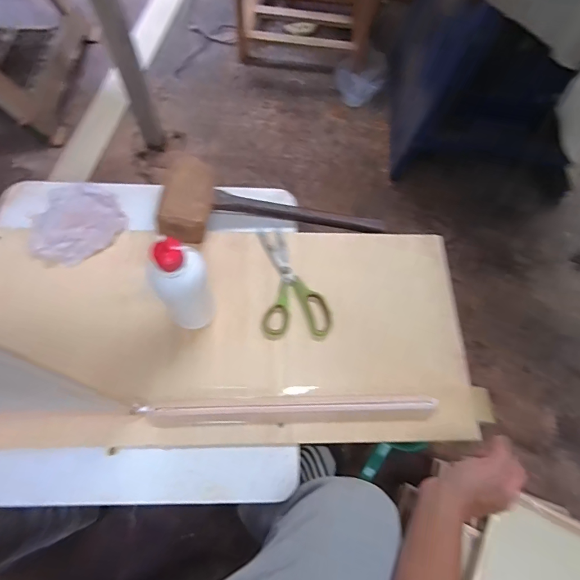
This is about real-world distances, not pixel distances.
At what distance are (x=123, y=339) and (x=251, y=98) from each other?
45.65 inches

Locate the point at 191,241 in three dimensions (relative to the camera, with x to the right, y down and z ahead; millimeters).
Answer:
(-157, -76, 625)

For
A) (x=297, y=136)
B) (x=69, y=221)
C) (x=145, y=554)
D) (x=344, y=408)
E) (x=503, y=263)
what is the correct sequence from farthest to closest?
(x=297, y=136) → (x=503, y=263) → (x=145, y=554) → (x=69, y=221) → (x=344, y=408)

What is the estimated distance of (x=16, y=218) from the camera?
2.213 feet

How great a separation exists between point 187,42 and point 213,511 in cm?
163.0

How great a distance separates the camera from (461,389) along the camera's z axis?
0.569 meters

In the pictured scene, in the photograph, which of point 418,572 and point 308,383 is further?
point 308,383

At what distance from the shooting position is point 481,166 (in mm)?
1186

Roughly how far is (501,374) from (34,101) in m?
1.607

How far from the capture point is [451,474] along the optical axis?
0.430 metres

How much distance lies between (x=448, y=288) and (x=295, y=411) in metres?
0.318

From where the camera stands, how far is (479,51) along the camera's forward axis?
3.006 feet

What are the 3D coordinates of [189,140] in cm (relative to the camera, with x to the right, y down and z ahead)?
(-33.7, -50.4, 132.2)

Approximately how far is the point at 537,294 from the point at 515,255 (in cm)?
15.8

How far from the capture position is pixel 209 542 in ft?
2.853

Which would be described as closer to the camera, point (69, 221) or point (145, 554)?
point (69, 221)

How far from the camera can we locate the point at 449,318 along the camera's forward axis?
0.619 metres

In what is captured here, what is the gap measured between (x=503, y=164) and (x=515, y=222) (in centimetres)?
17.2

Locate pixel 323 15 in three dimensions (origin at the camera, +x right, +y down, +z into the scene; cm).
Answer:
(13.5, -111.0, 159.0)

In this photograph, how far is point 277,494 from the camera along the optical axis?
1.715 feet

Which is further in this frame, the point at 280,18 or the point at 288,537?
the point at 280,18

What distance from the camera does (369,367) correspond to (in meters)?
0.593

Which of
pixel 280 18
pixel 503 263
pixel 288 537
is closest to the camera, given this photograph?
pixel 288 537
